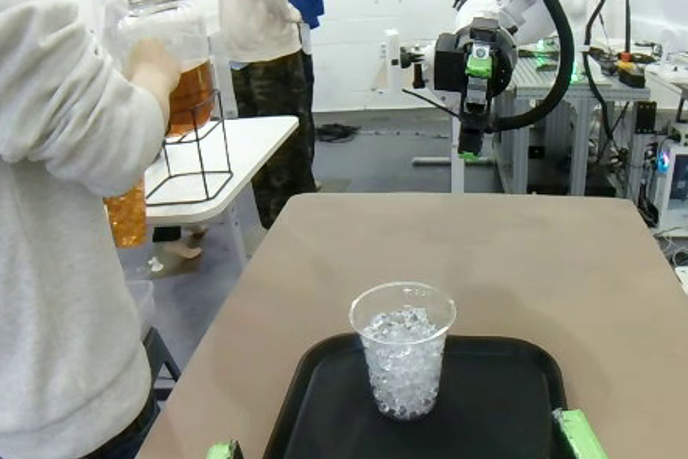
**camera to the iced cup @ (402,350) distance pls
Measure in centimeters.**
46 cm

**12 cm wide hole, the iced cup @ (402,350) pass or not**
yes

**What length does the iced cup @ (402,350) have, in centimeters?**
12 cm

